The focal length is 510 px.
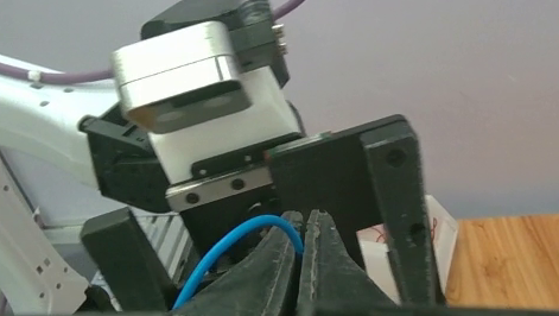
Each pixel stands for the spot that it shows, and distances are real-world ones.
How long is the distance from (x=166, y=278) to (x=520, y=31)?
592 millimetres

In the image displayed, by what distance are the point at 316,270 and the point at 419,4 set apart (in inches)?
23.94

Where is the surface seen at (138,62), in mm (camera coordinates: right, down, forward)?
(-47, -32, 175)

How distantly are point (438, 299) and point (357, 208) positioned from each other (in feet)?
0.172

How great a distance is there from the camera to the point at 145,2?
0.686 metres

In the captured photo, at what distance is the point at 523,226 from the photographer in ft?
2.406

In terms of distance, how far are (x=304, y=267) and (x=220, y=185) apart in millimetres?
122

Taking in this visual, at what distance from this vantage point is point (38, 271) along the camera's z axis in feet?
1.730

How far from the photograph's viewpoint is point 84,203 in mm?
918

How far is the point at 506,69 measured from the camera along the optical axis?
2.189ft

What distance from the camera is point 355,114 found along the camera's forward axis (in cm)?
73.9

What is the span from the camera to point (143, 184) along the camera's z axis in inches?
12.46

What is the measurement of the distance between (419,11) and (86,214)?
663 mm

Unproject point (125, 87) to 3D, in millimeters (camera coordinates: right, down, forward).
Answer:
(-51, -23, 174)

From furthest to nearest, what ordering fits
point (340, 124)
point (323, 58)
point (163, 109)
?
point (340, 124), point (323, 58), point (163, 109)

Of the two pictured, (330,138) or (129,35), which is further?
(129,35)

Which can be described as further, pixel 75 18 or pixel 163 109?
pixel 75 18

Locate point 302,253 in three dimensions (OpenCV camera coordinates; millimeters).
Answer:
(5, 20, 107)

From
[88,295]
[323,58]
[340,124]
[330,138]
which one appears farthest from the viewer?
[340,124]

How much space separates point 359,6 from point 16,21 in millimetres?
470

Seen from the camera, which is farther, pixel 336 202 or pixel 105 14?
pixel 105 14

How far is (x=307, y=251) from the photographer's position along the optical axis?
0.108 metres

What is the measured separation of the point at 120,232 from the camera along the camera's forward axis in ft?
0.668
